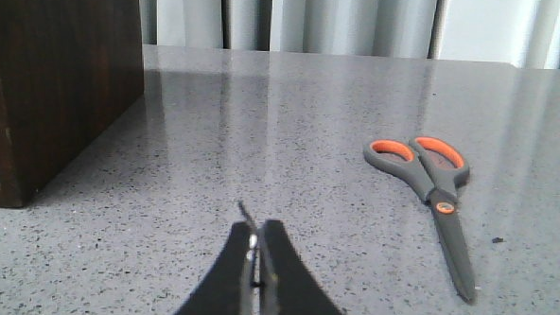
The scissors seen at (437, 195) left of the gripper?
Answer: Nope.
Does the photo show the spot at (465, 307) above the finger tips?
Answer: Nope.
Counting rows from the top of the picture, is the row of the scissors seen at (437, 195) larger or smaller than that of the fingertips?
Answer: Smaller.
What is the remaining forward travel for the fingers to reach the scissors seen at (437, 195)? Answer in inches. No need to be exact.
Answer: 7
